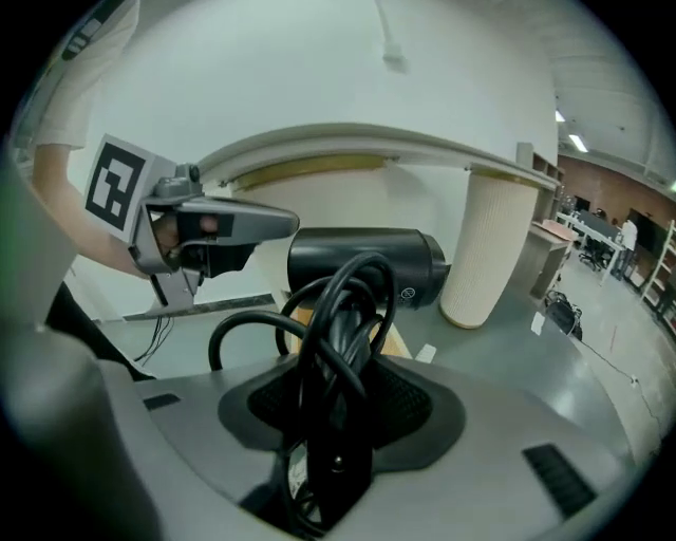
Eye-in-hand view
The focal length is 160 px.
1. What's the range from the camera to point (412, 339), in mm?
It's roughly 721 mm from the lens.
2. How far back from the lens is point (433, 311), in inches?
About 33.0 in from the camera.
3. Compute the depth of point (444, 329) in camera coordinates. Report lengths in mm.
Looks like 734 mm.
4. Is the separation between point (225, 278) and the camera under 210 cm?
Yes
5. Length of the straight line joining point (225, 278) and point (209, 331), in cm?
Straight line: 36.3 cm.
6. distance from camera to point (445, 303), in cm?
Roughly 77.3 cm from the viewpoint.
